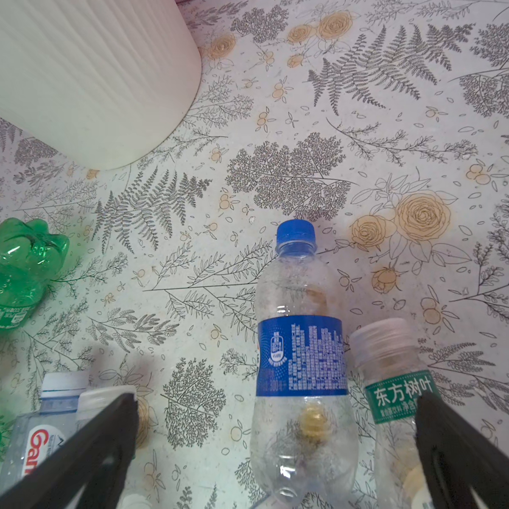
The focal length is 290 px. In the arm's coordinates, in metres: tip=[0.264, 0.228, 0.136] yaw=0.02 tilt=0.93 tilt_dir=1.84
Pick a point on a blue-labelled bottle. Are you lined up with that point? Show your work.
Blue-labelled bottle: at (299, 352)
Going straight down, the gripper lands at: (315, 399)
Offset right in the picture ~ -0.008 m
Offset up in the picture ~ 0.023 m
Picture right, in the arm's axes = (cos(yaw), sin(yaw)) = (cos(0.02), sin(0.02)) = (1.000, 0.020)
Picture up, in the arm's axes = (-sin(yaw), cos(yaw)) = (-0.020, 1.000)
Move = offset right * picture right + offset up * picture up = -0.008 * (1.000, 0.020) + 0.023 * (-0.020, 1.000) = (-0.008, 0.023) m
Target = tip + move = (0.264, 0.228) + (-0.008, 0.023) = (0.256, 0.251) m
Length of the move = sqrt((-0.008)**2 + 0.023**2) = 0.024 m
Lined up (within 0.02 m)? 0.024 >= 0.02, so no
